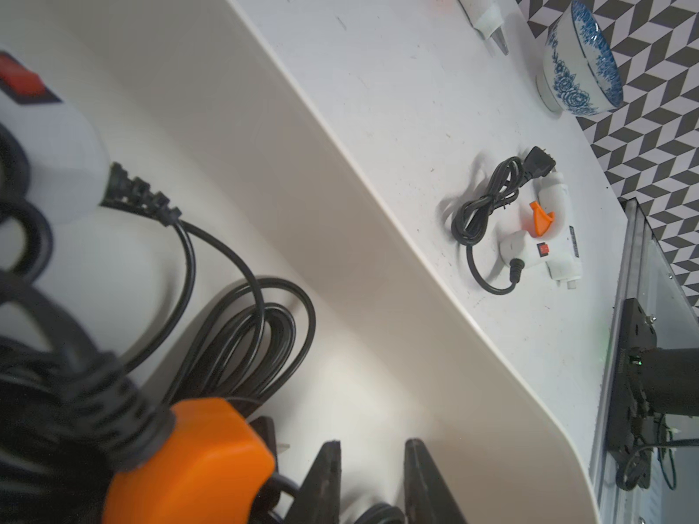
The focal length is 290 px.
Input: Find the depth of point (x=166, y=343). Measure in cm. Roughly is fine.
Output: Its depth is about 10 centimetres.
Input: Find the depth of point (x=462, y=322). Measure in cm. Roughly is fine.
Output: Its depth is about 10 centimetres.
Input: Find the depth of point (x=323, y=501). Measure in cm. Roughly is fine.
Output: Its depth is about 6 centimetres.
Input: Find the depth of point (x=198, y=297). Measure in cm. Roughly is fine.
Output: Its depth is about 11 centimetres.
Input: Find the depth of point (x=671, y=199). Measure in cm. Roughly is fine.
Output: Its depth is about 45 centimetres.
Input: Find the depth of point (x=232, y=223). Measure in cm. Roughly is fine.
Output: Its depth is about 12 centimetres.
